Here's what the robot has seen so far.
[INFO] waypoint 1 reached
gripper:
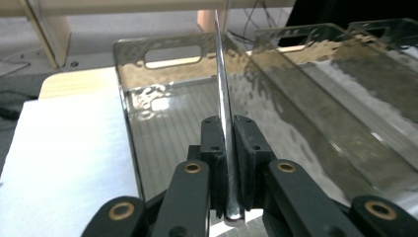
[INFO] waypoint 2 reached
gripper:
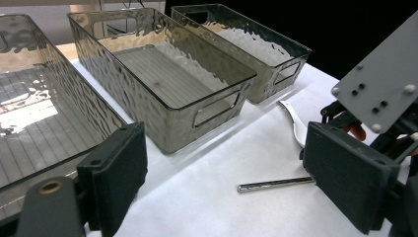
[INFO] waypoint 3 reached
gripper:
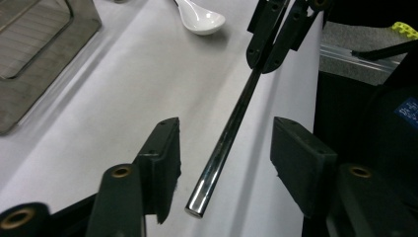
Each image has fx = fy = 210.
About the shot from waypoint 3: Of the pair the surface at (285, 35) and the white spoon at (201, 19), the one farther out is the white spoon at (201, 19).
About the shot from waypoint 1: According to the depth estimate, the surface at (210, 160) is 3 inches from the camera.
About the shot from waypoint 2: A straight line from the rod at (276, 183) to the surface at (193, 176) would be 4 inches long.
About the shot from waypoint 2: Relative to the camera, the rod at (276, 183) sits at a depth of 10 inches.
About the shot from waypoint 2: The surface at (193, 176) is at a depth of 10 inches.
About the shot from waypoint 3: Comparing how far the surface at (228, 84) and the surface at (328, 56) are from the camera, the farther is the surface at (328, 56).
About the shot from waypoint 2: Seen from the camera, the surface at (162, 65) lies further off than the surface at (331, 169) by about 13 inches.
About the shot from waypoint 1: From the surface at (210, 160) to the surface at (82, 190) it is 7 inches.
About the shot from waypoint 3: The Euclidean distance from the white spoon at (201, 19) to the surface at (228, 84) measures 3 inches.
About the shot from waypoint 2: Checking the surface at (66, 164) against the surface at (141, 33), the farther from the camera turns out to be the surface at (141, 33).
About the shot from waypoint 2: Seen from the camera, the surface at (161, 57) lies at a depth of 17 inches.
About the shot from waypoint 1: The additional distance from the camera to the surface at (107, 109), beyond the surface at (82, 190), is 3 inches.
